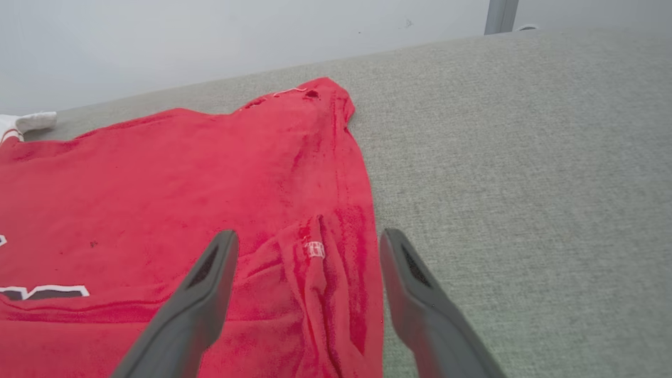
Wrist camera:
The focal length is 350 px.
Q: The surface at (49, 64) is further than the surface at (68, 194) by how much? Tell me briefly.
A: by 231 millimeters
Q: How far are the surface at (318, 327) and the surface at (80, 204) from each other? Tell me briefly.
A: I get 180 millimeters.
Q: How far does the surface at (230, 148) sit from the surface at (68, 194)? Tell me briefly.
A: About 114 millimeters, straight-line.
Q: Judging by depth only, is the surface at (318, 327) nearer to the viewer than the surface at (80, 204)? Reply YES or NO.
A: YES
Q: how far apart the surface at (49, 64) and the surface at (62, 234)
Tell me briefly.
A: I'd say 407 millimeters.
